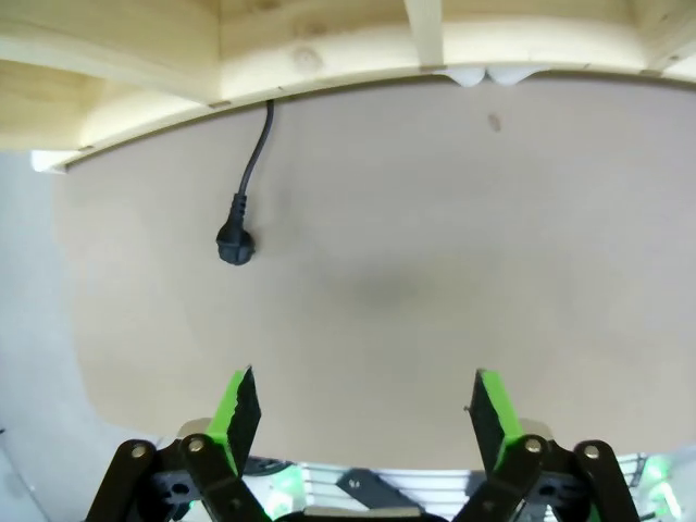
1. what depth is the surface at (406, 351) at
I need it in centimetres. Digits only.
37.9
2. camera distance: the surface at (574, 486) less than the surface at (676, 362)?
Yes
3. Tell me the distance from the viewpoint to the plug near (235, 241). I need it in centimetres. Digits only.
36.3
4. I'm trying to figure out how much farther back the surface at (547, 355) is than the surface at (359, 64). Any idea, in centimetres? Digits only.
7.1
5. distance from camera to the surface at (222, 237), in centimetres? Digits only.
36.4
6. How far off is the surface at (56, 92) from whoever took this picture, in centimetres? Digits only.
30.7
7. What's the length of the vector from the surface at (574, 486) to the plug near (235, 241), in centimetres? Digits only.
34.0
